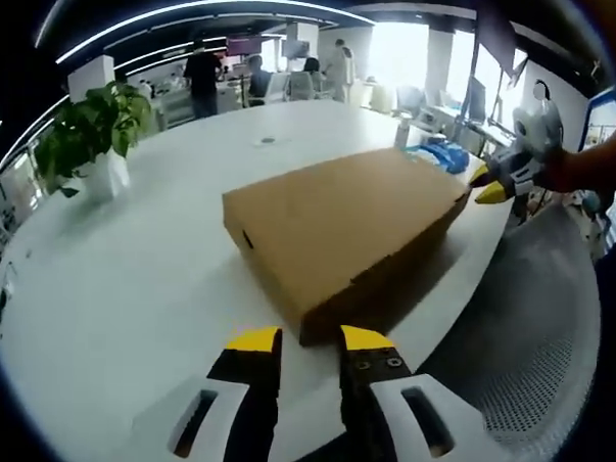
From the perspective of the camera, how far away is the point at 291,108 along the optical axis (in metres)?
0.942

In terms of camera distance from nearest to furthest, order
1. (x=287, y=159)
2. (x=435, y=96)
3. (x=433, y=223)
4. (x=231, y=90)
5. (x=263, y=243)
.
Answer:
(x=263, y=243) → (x=433, y=223) → (x=287, y=159) → (x=231, y=90) → (x=435, y=96)

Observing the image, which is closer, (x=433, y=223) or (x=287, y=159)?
(x=433, y=223)

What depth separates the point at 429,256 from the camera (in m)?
0.273

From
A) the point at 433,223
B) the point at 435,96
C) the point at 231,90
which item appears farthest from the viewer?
the point at 435,96

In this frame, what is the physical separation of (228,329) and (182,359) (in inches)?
2.50

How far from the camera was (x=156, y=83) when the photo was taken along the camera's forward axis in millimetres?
3519

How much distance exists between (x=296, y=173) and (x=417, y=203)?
0.143m

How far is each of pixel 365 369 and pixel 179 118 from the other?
334.4cm

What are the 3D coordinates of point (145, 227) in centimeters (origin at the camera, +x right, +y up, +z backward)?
(-29.0, 0.7, -30.6)

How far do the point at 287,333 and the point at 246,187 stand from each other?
6.18 inches

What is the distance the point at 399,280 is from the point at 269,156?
40.2 centimetres

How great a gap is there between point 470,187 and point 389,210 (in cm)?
17.5

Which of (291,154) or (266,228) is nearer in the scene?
(266,228)

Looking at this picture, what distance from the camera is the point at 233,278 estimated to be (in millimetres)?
244

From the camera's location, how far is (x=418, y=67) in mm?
3224

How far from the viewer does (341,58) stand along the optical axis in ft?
8.890

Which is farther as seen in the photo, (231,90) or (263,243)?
(231,90)

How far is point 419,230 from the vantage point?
7.46 inches

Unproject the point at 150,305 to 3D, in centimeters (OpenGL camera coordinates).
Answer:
(-19.6, -9.1, -20.4)

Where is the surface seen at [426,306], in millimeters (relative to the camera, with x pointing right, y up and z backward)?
(140, -88, -216)

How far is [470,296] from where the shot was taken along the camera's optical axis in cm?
21.9

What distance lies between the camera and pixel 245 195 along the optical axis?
0.691 feet
